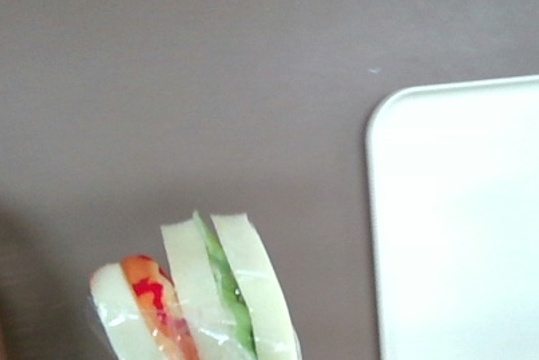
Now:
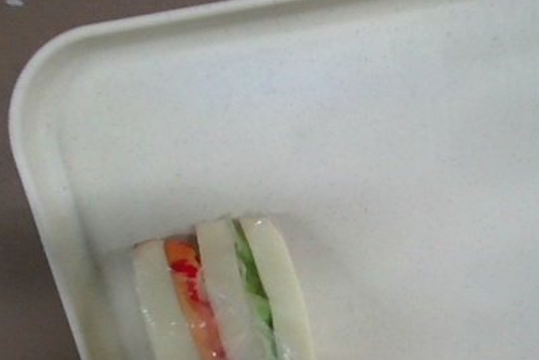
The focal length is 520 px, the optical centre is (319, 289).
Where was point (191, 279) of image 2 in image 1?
moved
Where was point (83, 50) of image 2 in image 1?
[408, 97]
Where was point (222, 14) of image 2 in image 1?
[474, 85]
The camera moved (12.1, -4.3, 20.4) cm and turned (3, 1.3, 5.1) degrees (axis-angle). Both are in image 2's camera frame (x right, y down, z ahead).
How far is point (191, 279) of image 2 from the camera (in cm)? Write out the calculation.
In image 1: it moved, so can't triangulate
Estimated depth ≈ 16.7 cm
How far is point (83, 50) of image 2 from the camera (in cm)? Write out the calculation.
In image 1: (408, 97)
Lens distortion: small
With the camera's turn undone = (408, 97) rotated by (-3, -1.3, -5.1) degrees = (379, 121)
Disparity in x = 379 − 83 = 296 px
Pixels from centre = 379 − 319 = 60 px
Depth = (focal length × move right − pixels from centre × move ahead) / disparity = (520 × 12.1 − 60 × 20.4) / 296 = (6292 − 1224) / 296 = 5068 / 296 = 17.1 cm
